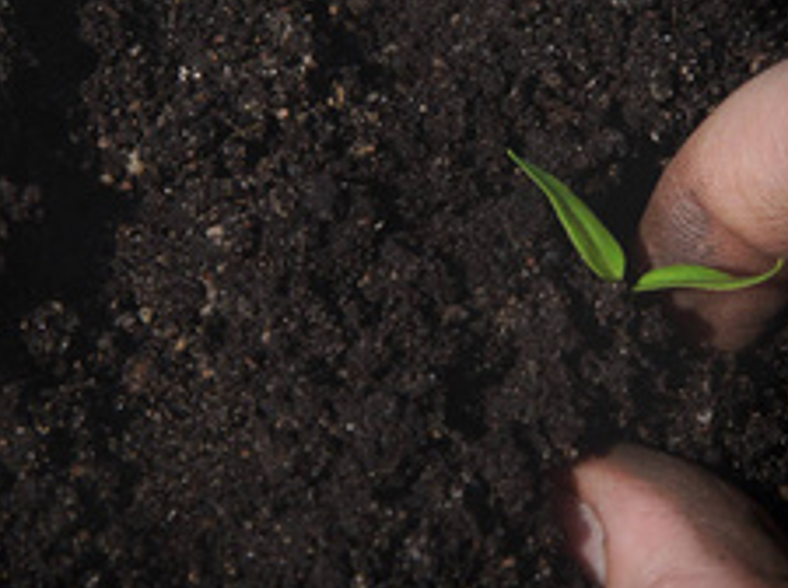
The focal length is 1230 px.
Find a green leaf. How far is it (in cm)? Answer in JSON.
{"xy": [698, 278], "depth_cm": 11.0}
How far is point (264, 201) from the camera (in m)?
0.12
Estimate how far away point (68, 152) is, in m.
0.12
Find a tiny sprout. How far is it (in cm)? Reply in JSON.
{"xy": [614, 253], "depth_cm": 11.2}
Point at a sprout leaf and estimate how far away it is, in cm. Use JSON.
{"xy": [579, 225], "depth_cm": 11.1}
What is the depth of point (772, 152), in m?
0.11
